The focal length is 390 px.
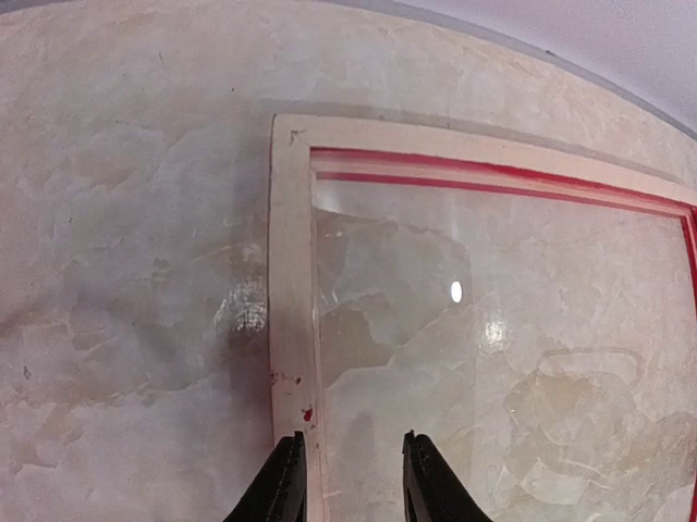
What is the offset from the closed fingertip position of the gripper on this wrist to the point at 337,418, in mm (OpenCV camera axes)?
(-6, 11, 49)

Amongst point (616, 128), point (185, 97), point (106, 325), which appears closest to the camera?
point (106, 325)

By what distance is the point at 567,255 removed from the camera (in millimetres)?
188

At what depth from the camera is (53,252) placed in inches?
5.10

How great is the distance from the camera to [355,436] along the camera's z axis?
0.468 feet

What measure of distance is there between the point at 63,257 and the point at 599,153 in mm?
310

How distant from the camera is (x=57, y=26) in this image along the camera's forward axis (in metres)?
0.150

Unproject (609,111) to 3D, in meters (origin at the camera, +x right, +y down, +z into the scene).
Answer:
(0.199, -0.115, 0.233)

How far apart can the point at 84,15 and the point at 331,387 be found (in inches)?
9.67

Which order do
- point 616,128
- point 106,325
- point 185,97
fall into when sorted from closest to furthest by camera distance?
point 106,325 < point 185,97 < point 616,128

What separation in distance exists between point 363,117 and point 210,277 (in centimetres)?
10.2

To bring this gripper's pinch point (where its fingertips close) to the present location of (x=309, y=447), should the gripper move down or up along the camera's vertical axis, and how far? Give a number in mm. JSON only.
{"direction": "down", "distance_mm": 19}

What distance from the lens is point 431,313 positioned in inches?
6.37

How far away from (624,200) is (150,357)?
11.18 inches

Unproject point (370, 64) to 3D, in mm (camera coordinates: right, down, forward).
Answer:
(11, -105, 186)

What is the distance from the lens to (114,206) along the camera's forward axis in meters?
0.141

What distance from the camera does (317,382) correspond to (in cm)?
14.2

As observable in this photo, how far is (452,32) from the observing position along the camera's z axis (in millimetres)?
209

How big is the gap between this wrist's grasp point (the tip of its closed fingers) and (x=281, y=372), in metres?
0.049

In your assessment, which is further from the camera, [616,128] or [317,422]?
[616,128]

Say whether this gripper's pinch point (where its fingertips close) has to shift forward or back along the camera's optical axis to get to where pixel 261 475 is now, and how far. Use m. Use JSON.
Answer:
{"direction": "back", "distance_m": 0.023}

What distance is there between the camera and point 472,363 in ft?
0.528

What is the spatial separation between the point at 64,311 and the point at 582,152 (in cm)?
29.4

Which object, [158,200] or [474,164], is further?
[474,164]

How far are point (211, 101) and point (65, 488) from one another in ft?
0.604

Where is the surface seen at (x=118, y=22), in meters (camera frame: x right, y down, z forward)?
(-0.130, -0.135, 0.160)

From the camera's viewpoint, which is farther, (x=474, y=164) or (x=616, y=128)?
(x=616, y=128)
